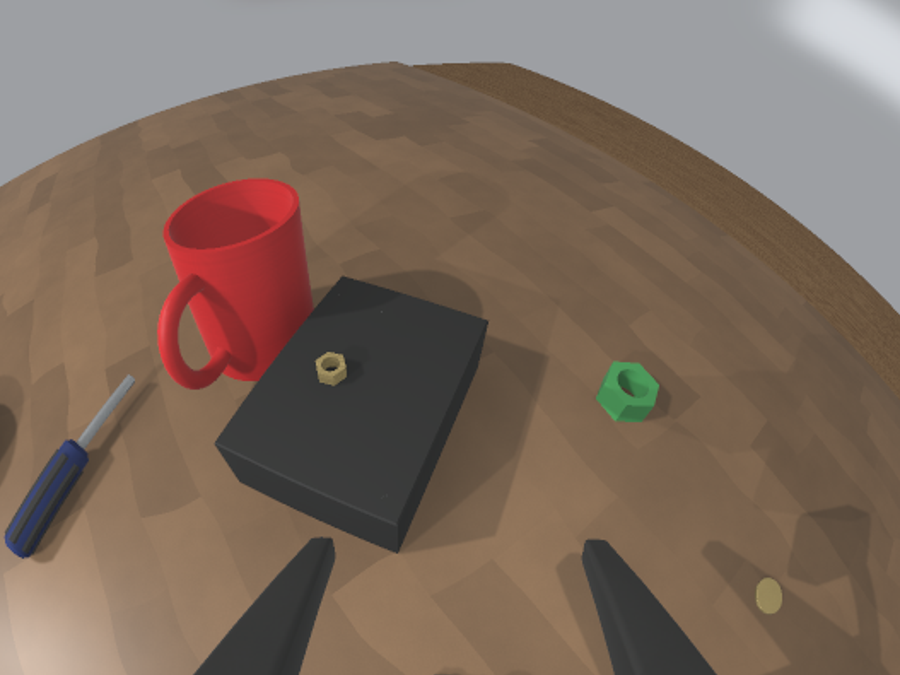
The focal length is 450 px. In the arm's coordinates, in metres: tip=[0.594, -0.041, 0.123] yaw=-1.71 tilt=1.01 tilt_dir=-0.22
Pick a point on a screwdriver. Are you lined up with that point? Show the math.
Screwdriver: pixel (57, 482)
Going straight down, the gripper lands at: (434, 605)
Offset right in the picture ~ -0.206 m
Offset up in the picture ~ 0.028 m
Picture right, in the arm's axes = (cos(yaw), sin(yaw)) = (cos(-1.71), sin(-1.71)) = (-0.139, -0.990)
Picture up, in the arm's axes = (-sin(yaw), cos(yaw)) = (0.990, -0.139)
Move = offset right * picture right + offset up * picture up = -0.206 * (-0.139, -0.990) + 0.028 * (0.990, -0.139) = (0.056, 0.200) m
New position = tip + move = (0.594, -0.041) + (0.056, 0.200) = (0.650, 0.159) m
Length of the move = sqrt(0.056**2 + 0.200**2) = 0.208 m
Lined up (within 0.02 m)? 0.208 >= 0.02, so no
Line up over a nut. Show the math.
Nut: pixel (330, 363)
Going straight down, the gripper lands at: (434, 605)
Offset right in the picture ~ -0.054 m
Offset up in the picture ~ 0.096 m
Picture right, in the arm's axes = (cos(yaw), sin(yaw)) = (cos(-1.71), sin(-1.71)) = (-0.139, -0.990)
Picture up, in the arm's axes = (-sin(yaw), cos(yaw)) = (0.990, -0.139)
Move = offset right * picture right + offset up * picture up = -0.054 * (-0.139, -0.990) + 0.096 * (0.990, -0.139) = (0.103, 0.040) m
New position = tip + move = (0.594, -0.041) + (0.103, 0.040) = (0.697, -0.001) m
Length of the move = sqrt(0.103**2 + 0.040**2) = 0.110 m
Already lined up (within 0.02 m)? 0.110 >= 0.02, so no
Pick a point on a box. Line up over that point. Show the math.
Box: pixel (362, 419)
Going straight down, the gripper lands at: (434, 605)
Offset right in the picture ~ -0.036 m
Offset up in the picture ~ 0.069 m
Picture right, in the arm's axes = (cos(yaw), sin(yaw)) = (cos(-1.71), sin(-1.71)) = (-0.139, -0.990)
Picture up, in the arm's axes = (-sin(yaw), cos(yaw)) = (0.990, -0.139)
Move = offset right * picture right + offset up * picture up = -0.036 * (-0.139, -0.990) + 0.069 * (0.990, -0.139) = (0.073, 0.026) m
New position = tip + move = (0.594, -0.041) + (0.073, 0.026) = (0.667, -0.015) m
Length of the move = sqrt(0.073**2 + 0.026**2) = 0.077 m
Already lined up (within 0.02 m)? 0.077 >= 0.02, so no
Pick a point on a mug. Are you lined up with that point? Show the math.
Mug: pixel (236, 279)
Going straight down, the gripper lands at: (434, 605)
Offset right in the picture ~ -0.100 m
Offset up in the picture ~ 0.117 m
Picture right, in the arm's axes = (cos(yaw), sin(yaw)) = (cos(-1.71), sin(-1.71)) = (-0.139, -0.990)
Picture up, in the arm's axes = (-sin(yaw), cos(yaw)) = (0.990, -0.139)
Move = offset right * picture right + offset up * picture up = -0.100 * (-0.139, -0.990) + 0.117 * (0.990, -0.139) = (0.130, 0.083) m
New position = tip + move = (0.594, -0.041) + (0.130, 0.083) = (0.724, 0.042) m
Length of the move = sqrt(0.130**2 + 0.083**2) = 0.154 m
Lined up (within 0.02 m)? 0.154 >= 0.02, so no
